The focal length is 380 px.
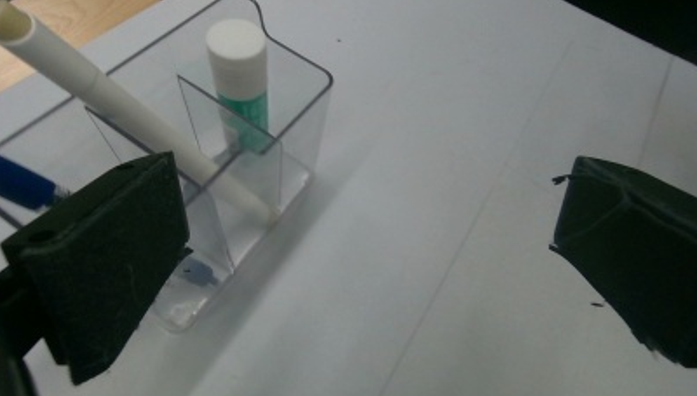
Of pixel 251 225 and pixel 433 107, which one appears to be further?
pixel 433 107

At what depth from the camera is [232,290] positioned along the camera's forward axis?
0.685 ft

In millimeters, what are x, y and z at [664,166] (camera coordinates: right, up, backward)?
(260, 26, -311)

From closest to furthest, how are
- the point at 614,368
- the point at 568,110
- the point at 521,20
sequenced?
the point at 614,368 < the point at 568,110 < the point at 521,20

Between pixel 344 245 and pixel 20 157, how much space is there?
0.158m

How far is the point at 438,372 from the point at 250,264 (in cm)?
12.1

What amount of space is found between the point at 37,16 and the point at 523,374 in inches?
17.19

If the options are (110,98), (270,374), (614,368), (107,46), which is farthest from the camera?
(107,46)

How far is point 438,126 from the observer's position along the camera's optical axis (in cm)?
29.1

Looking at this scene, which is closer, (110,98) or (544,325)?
(110,98)

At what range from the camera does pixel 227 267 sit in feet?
0.647

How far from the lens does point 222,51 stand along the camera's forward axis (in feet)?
0.541

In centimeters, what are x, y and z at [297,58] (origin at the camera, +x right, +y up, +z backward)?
(-2.5, 6.8, -18.4)

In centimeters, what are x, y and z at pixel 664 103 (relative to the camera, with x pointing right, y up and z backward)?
(29.1, 8.7, -34.9)

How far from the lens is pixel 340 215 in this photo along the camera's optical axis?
242mm

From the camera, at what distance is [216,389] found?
0.607 ft

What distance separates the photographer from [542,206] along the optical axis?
0.271 meters

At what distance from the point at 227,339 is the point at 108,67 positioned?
209 millimetres

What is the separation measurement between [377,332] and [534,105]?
0.234 metres

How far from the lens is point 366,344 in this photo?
8.14 inches

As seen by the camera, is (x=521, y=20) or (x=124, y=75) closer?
(x=124, y=75)

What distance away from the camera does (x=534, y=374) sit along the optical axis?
214mm

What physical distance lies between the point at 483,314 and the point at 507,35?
0.884ft
